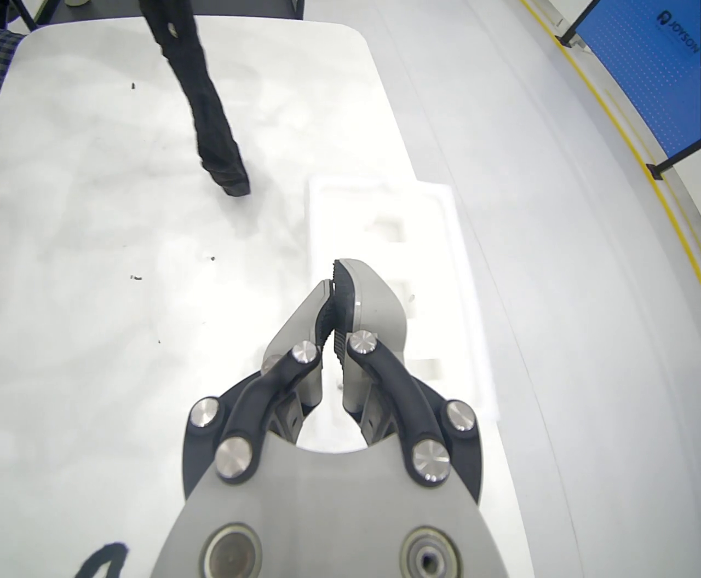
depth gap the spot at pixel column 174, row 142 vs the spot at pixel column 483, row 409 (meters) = 0.060
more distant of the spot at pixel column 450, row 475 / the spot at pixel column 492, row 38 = spot at pixel column 492, row 38
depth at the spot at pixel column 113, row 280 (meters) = 0.283
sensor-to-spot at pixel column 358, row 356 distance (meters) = 0.083
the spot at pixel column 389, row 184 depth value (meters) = 0.344
